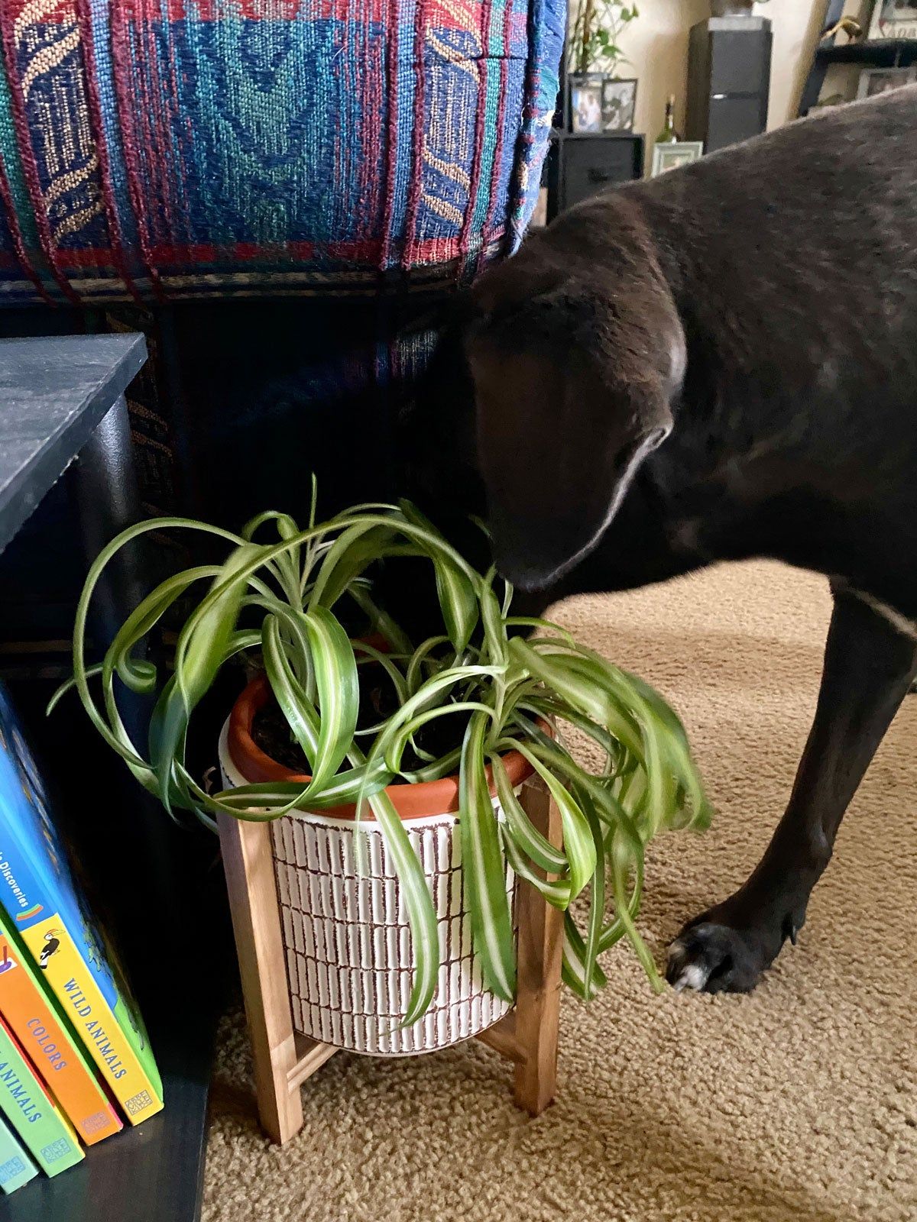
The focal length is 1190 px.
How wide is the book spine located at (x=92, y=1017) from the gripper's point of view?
0.7 inches
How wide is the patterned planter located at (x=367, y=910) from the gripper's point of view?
5.5 inches
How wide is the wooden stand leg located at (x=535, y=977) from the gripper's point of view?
0.8 inches
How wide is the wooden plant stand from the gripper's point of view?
6.1 inches
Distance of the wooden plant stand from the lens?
23.8 inches
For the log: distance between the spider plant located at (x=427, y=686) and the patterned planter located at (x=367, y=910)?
4.5 inches
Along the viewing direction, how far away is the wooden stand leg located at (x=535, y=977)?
23.0 inches
